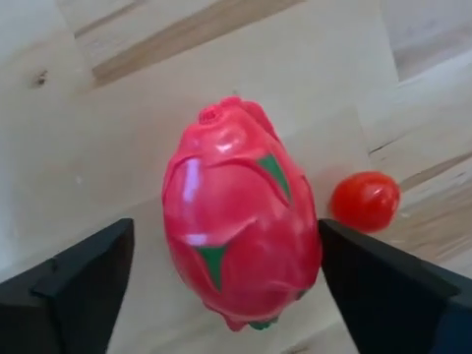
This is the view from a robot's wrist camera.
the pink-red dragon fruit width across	1.8 in
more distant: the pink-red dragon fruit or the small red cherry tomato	the small red cherry tomato
